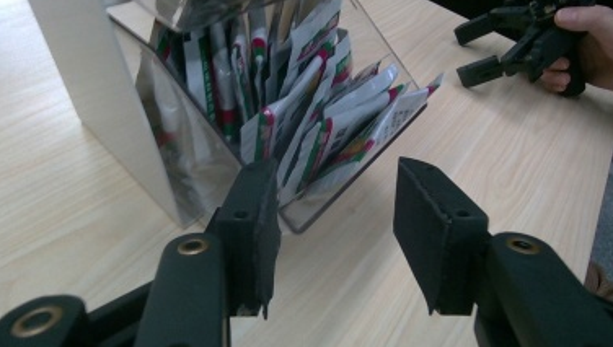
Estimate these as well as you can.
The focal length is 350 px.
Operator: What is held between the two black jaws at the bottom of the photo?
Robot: Nothing
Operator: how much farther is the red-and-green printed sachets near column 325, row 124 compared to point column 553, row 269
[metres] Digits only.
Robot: 0.10
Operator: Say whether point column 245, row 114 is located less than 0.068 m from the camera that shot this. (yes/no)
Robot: No.
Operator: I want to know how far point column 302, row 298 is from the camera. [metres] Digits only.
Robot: 0.20
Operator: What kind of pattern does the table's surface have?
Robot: Light wood grain
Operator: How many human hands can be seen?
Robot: One
